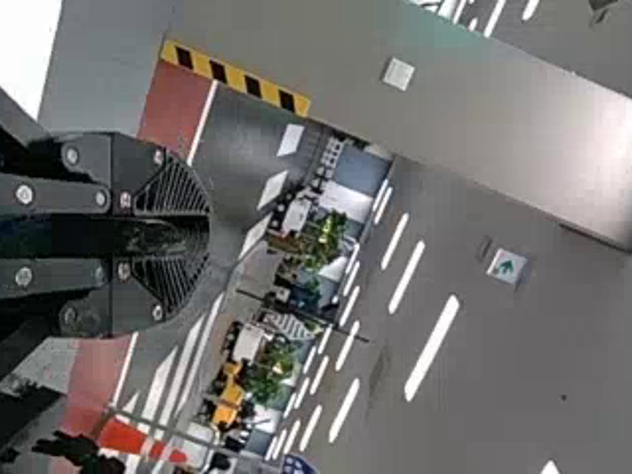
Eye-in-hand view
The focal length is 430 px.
Pixel x=559, y=224 vs pixel x=550, y=103, which is nearer the lens?
(A) pixel x=559, y=224
(B) pixel x=550, y=103
B
Depth estimate for pixel x=591, y=137, please.
(A) 2.07 m
(B) 3.41 m
A
I need the actual distance from pixel x=591, y=137 to pixel x=559, y=224, not the on-screen one.
(A) 1.09 m
(B) 0.70 m
A
Camera distance of pixel x=354, y=48?
(A) 2.11 m
(B) 1.15 m
(C) 3.85 m
(D) 0.63 m
A
Please verify whether the lens is less than 4.8 m from pixel x=619, y=315.
(A) No
(B) Yes
B
Compute the depth of pixel x=218, y=93 in camera coordinates.
(A) 2.17 m
(B) 3.44 m
B
